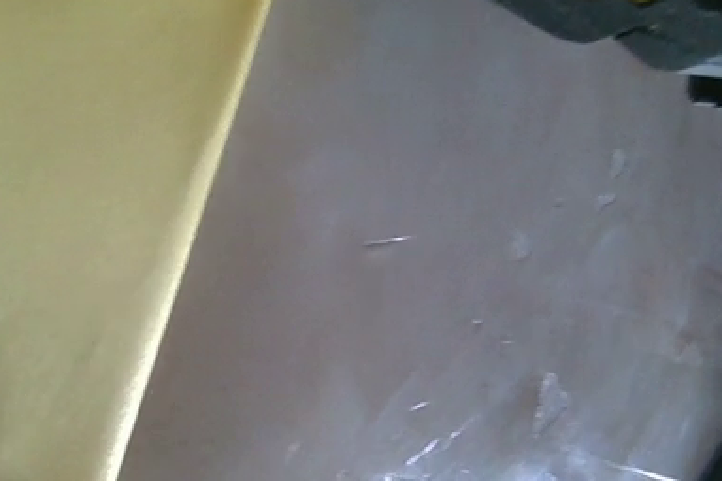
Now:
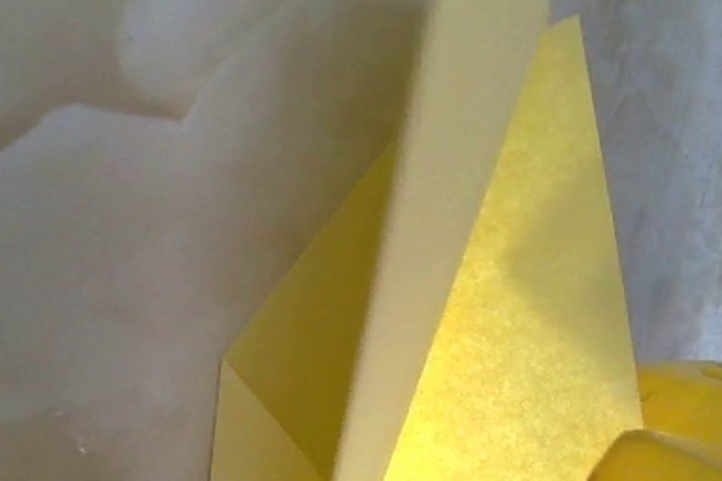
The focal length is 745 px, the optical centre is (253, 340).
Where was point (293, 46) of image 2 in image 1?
out of view
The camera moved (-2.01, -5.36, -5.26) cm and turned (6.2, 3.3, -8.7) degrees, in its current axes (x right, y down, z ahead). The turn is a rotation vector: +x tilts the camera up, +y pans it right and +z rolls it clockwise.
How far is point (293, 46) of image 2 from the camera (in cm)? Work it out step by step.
In image 1: out of view, so can't triangulate
Depth by eye ≈ 10.4 cm
